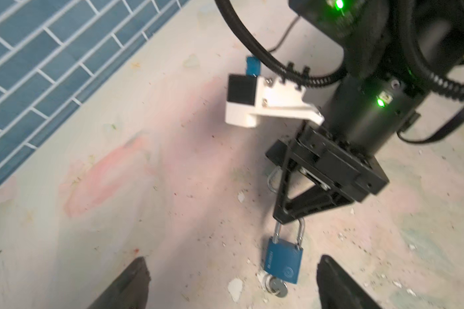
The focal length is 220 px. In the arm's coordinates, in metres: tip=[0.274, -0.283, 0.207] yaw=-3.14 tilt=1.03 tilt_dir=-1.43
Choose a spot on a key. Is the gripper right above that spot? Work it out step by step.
Key: pixel (277, 286)
Where the gripper would land: (265, 278)
Gap right in the picture: about 0.013 m
Gap up in the picture: about -0.008 m
Picture right, in the arm's axes = (cos(yaw), sin(yaw)) = (cos(-3.14), sin(-3.14)) = (-1.000, -0.002)
Picture up, in the arm's axes = (-sin(yaw), cos(yaw)) = (0.002, -1.000)
Move = gap right * picture right + gap up * picture up = 0.013 * (-1.000, -0.002) + (-0.008) * (0.002, -1.000) = (-0.013, 0.008) m
Goal = tip + move = (0.274, -0.283) + (-0.013, 0.008) = (0.261, -0.275) m
Length of the move = sqrt((-0.013)^2 + 0.008^2) = 0.015 m
Lined up (within 0.02 m)? 0.015 < 0.02, so yes
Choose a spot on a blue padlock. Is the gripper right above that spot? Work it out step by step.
Blue padlock: pixel (284, 261)
Where the gripper would land: (265, 278)
Gap right in the picture: about 0.023 m
Gap up in the picture: about 0.014 m
Picture right, in the arm's axes = (cos(yaw), sin(yaw)) = (cos(-3.14), sin(-3.14)) = (-1.000, -0.002)
Picture up, in the arm's axes = (-sin(yaw), cos(yaw)) = (0.002, -1.000)
Move = gap right * picture right + gap up * picture up = 0.023 * (-1.000, -0.002) + 0.014 * (0.002, -1.000) = (-0.023, -0.014) m
Goal = tip + move = (0.274, -0.283) + (-0.023, -0.014) = (0.251, -0.297) m
Length of the move = sqrt((-0.023)^2 + (-0.014)^2) = 0.027 m
Lined up (within 0.02 m)? 0.027 >= 0.02, so no
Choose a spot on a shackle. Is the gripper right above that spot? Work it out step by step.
Shackle: pixel (301, 232)
Where the gripper would land: (265, 278)
Gap right in the picture: about 0.046 m
Gap up in the picture: about 0.041 m
Picture right, in the arm's axes = (cos(yaw), sin(yaw)) = (cos(-3.14), sin(-3.14)) = (-1.000, -0.002)
Picture up, in the arm's axes = (-sin(yaw), cos(yaw)) = (0.002, -1.000)
Move = gap right * picture right + gap up * picture up = 0.046 * (-1.000, -0.002) + 0.041 * (0.002, -1.000) = (-0.046, -0.041) m
Goal = tip + move = (0.274, -0.283) + (-0.046, -0.041) = (0.228, -0.324) m
Length of the move = sqrt((-0.046)^2 + (-0.041)^2) = 0.062 m
Lined up (within 0.02 m)? 0.062 >= 0.02, so no
